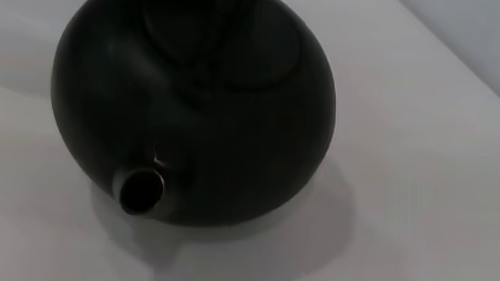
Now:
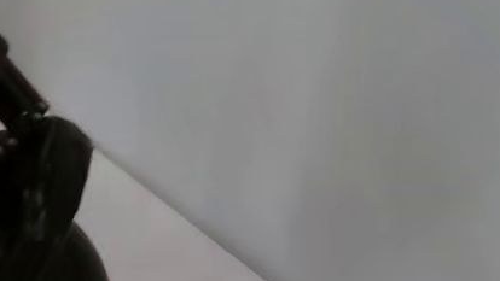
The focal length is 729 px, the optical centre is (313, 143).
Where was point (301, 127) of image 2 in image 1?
out of view
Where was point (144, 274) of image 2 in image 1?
[436, 123]
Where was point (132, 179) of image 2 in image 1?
[417, 18]
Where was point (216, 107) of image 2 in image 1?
out of view
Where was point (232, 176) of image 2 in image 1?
out of view
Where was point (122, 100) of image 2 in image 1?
out of view
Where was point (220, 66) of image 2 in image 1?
out of view
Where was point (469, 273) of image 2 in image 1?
out of view
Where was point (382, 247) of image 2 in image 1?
out of view
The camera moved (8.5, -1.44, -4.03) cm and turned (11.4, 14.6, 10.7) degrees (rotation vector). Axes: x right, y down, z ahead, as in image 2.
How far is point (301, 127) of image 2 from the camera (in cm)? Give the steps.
Same point in image 1: out of view, so can't triangulate
Depth ≈ 49.7 cm
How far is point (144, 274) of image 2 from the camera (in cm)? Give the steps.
Same point in image 1: (436, 123)
Lens distortion: small
Without the rotation = (436, 123) rotated by (-11.4, -14.6, -10.7) degrees = (258, 263)
Shift in x = 258 - 144 = 114 px
Pixels from centre = 258 - 313 = -55 px
Depth = (focal length · move right - pixels from centre · move ahead) / shift = (729 · 8.5 - (-55) · (-4.03)) / 114 = (6196.5 - 221.65) / 114 = 5974.85 / 114 = 52.4 cm
